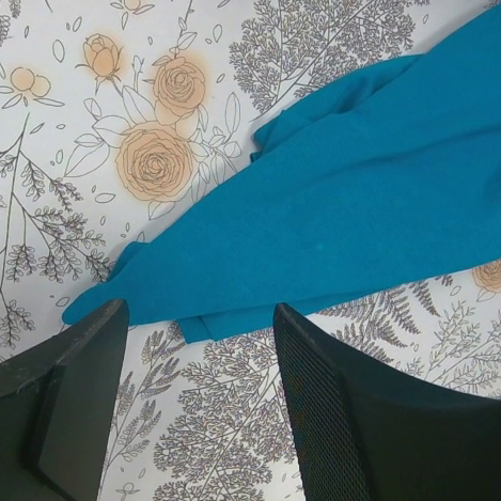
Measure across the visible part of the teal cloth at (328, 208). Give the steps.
Real size ≈ 11.2 cm
Edges: (284, 111), (368, 293)
Size in pixels = √((368 - 284)² + (293 - 111)²) = 200 px
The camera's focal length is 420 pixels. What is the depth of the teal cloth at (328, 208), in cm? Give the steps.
Depth = focal length × real size / size in pixels = 420 × 11.2 / 200 = 23.5 cm
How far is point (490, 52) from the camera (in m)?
0.23
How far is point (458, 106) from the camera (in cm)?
22.7
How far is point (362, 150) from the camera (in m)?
0.21
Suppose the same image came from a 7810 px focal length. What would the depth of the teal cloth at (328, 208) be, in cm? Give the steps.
Depth = focal length × real size / size in pixels = 7810 × 11.2 / 200 = 437.4 cm
